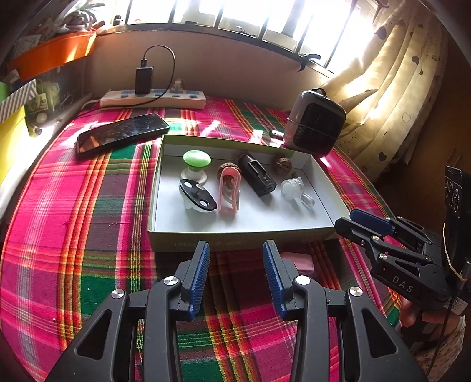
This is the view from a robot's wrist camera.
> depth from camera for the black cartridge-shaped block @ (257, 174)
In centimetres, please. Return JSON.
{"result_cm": 23.2}
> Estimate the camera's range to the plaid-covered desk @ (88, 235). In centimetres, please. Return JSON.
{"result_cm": 13.5}
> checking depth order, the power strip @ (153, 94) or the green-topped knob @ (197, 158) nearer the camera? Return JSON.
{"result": "green-topped knob"}
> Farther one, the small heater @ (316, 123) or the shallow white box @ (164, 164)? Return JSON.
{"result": "small heater"}
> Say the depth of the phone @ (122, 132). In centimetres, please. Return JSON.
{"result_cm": 23.5}
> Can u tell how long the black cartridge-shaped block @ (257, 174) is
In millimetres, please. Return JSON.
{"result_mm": 65}
